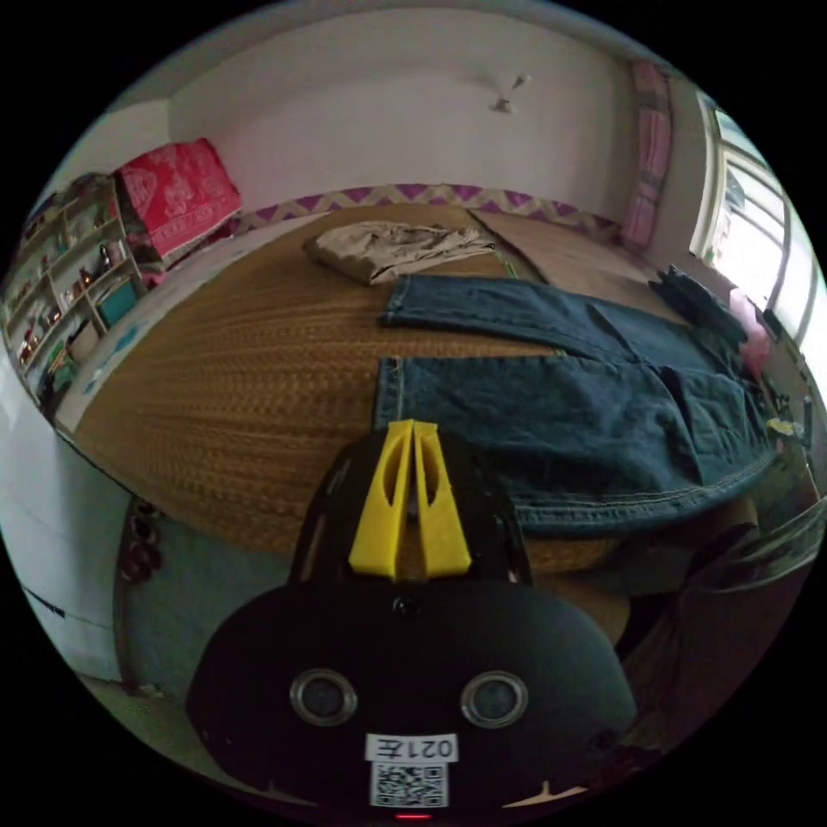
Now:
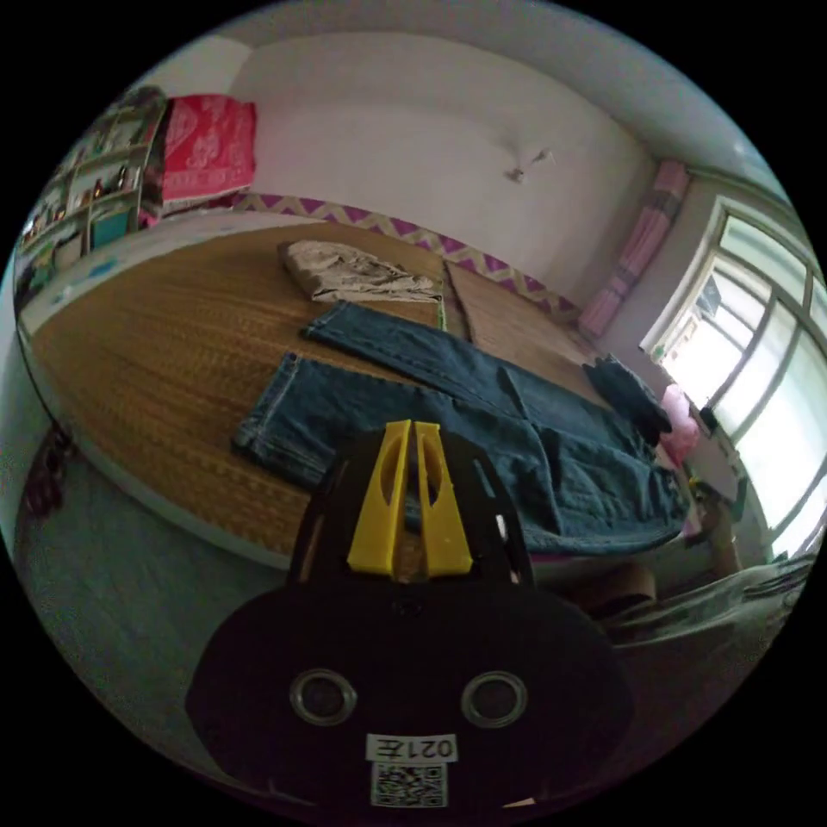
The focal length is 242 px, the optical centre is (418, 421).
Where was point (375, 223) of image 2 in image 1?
[381, 196]
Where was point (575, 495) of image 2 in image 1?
[703, 438]
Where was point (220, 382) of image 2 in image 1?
[314, 407]
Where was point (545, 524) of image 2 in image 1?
[692, 476]
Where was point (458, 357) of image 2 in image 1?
[547, 303]
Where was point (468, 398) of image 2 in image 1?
[585, 350]
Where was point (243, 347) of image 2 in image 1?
[321, 358]
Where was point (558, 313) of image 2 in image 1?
[598, 232]
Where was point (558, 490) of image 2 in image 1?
[692, 436]
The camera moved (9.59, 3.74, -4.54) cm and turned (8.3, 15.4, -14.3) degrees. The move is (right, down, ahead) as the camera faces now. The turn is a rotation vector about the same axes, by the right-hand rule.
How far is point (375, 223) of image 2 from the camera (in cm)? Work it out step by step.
Same point in image 1: (381, 196)
Lens distortion: too large to triangulate
Depth by eye ≈ 182.4 cm
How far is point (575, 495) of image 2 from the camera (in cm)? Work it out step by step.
Same point in image 1: (703, 438)
Lens distortion: too large to triangulate
Depth by eye ≈ 40.0 cm
